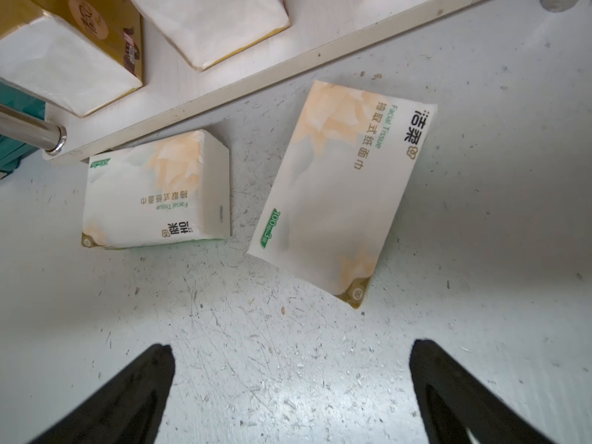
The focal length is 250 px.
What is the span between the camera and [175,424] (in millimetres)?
236

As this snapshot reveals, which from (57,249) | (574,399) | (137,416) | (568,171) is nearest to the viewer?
(137,416)

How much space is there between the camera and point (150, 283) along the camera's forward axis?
0.269 metres

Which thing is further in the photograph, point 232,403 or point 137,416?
point 232,403

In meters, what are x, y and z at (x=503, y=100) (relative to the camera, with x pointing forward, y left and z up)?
(0.210, -0.170, 0.094)

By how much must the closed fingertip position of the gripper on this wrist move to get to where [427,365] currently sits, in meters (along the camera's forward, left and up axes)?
(-0.011, -0.047, 0.005)

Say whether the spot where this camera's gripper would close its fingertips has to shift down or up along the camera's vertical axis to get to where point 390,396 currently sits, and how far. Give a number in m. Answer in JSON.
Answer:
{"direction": "down", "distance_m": 0.076}

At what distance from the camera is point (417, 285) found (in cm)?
20.4

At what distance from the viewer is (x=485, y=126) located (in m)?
0.210

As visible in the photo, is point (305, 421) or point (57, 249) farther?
point (57, 249)

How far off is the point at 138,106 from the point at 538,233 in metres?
0.347

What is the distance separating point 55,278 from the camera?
0.308 m

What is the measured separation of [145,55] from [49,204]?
0.844 ft

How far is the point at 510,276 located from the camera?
190mm

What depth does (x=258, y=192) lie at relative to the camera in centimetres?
25.2

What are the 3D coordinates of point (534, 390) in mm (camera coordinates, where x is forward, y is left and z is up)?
(176, -160, -106)

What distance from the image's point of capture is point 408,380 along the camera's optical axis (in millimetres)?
195

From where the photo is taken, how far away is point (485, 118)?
21.1 centimetres

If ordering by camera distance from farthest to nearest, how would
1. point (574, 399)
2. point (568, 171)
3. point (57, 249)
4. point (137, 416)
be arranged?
point (57, 249) > point (568, 171) > point (574, 399) > point (137, 416)

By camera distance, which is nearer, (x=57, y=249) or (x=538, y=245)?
(x=538, y=245)

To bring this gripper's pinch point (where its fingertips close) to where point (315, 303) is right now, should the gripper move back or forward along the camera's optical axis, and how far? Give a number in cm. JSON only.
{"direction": "forward", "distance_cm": 12.6}

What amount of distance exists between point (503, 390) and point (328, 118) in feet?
0.712

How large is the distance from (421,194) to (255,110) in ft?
0.606

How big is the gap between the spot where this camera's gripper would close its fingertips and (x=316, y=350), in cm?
13.2

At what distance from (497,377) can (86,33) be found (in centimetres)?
37.8

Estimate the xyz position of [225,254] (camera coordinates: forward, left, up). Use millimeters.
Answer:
(252, 73, -30)

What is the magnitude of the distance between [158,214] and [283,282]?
125mm
